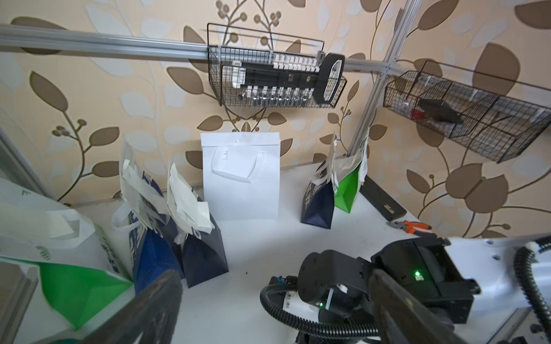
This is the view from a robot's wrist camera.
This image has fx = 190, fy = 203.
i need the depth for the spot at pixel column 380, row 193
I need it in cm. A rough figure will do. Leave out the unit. 77
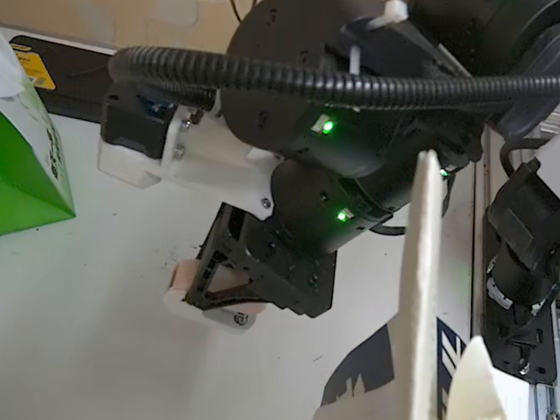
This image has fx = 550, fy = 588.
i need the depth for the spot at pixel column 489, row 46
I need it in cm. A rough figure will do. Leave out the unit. 20
